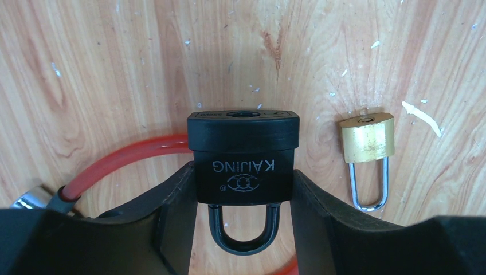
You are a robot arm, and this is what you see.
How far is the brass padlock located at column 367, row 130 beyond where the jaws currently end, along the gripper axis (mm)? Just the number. 15
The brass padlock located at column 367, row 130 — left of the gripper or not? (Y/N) N
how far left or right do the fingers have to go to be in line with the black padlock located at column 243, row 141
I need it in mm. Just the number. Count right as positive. -1
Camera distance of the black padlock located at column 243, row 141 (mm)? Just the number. 120
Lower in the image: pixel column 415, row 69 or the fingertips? the fingertips
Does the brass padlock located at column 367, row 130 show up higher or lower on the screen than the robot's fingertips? higher
